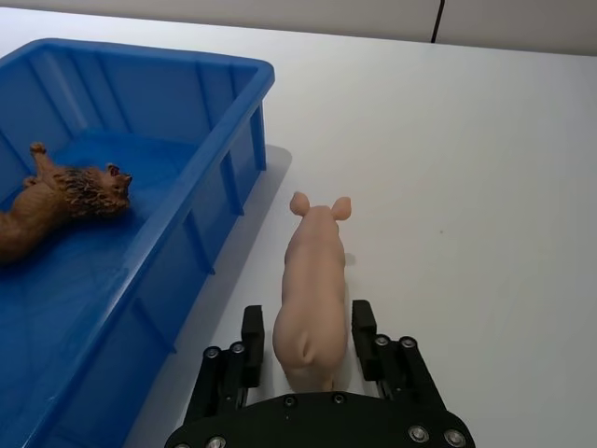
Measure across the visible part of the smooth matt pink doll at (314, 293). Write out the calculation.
Physical size ~ 2.8 cm
Opposite edges: (282, 290), (345, 297)
Size in pixels = sqrt((345 - 282)**2 + (297 - 290)**2) = 63 px
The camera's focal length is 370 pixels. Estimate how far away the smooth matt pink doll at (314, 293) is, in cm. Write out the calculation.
Distance = focal length * physical size / size in pixels = 370 * 2.8 / 63 = 16.4 cm
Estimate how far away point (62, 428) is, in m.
0.115
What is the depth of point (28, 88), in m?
0.254
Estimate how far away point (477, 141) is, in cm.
29.7
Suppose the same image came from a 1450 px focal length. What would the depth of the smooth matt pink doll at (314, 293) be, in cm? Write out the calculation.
Distance = focal length * physical size / size in pixels = 1450 * 2.8 / 63 = 64.4 cm
